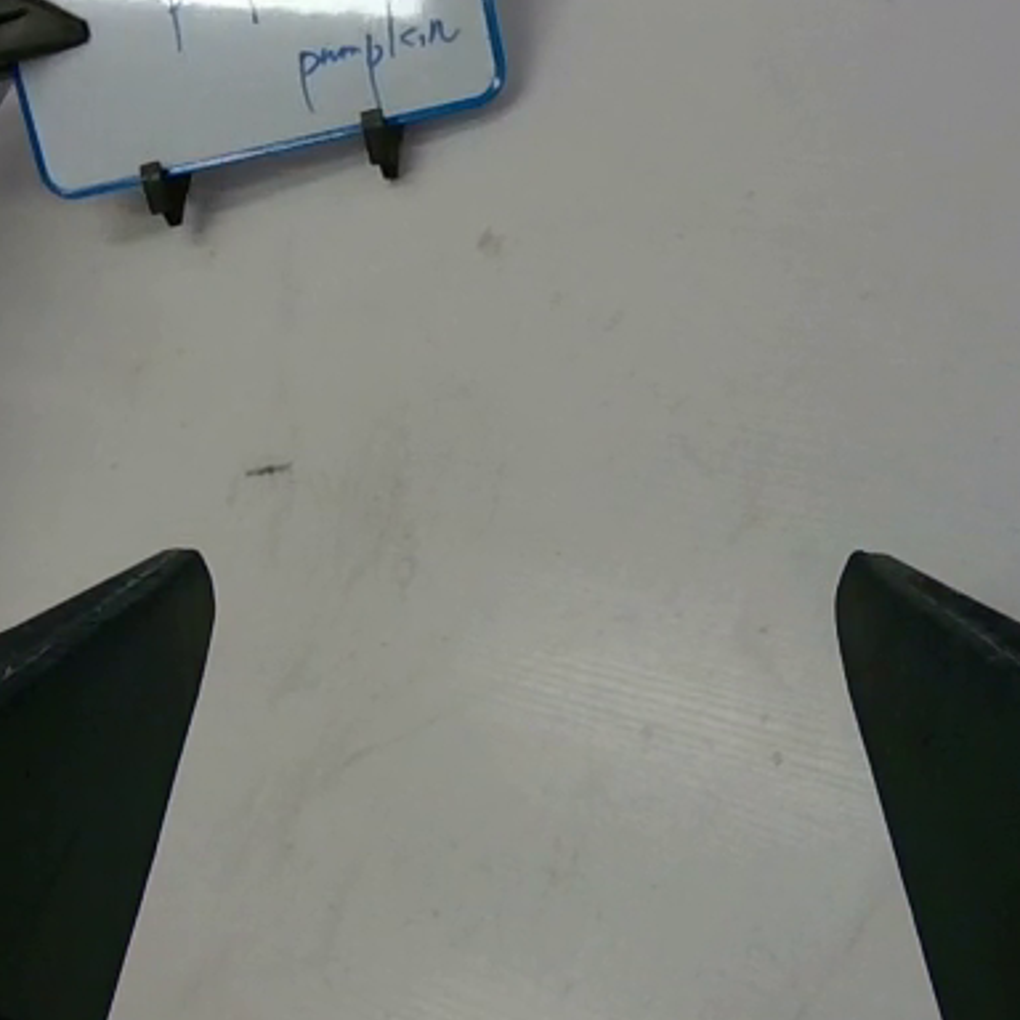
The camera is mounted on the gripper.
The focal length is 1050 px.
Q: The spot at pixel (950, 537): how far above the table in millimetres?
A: 0 millimeters.
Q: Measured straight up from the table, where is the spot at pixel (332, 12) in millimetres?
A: 67 millimeters.
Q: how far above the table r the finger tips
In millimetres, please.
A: 291 millimeters.
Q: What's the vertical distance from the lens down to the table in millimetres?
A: 421 millimeters.
